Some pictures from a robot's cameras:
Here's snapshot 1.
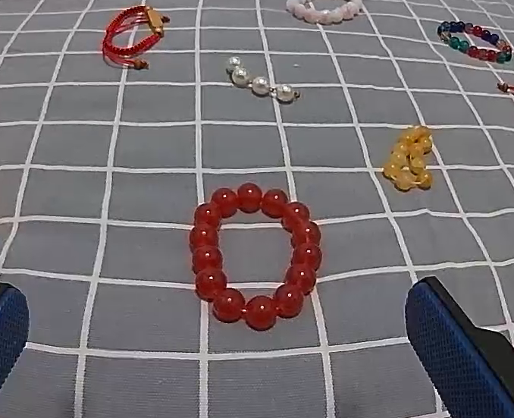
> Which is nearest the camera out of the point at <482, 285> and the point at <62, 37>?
point at <482, 285>
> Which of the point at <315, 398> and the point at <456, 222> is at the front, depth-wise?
point at <315, 398>
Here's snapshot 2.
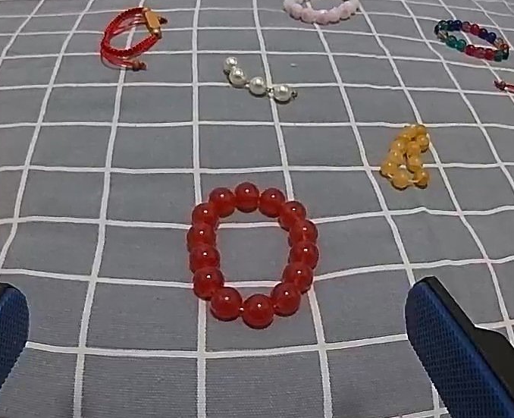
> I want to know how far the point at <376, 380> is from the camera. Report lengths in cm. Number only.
18.3
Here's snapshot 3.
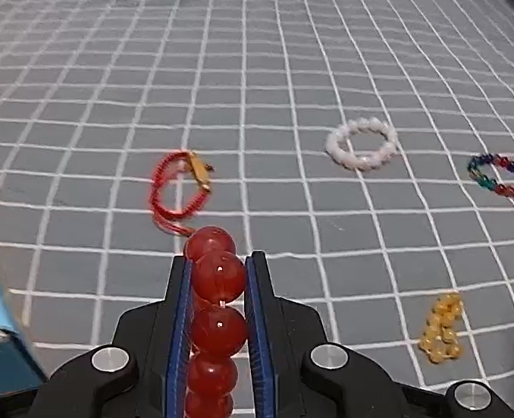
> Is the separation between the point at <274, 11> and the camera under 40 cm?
no
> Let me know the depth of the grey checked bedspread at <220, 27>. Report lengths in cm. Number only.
58.1
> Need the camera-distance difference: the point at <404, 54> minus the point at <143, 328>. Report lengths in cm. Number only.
48.6
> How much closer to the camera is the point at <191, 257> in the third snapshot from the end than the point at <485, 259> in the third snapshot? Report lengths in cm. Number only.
12.2
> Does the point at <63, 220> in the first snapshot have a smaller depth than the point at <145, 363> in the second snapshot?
no
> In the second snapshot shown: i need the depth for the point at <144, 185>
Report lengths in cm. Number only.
24.5
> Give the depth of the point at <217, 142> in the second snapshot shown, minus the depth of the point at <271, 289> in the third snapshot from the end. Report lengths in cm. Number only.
6.1
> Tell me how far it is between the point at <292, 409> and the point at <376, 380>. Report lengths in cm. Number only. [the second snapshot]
3.8
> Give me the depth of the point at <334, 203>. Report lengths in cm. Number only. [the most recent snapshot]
36.2
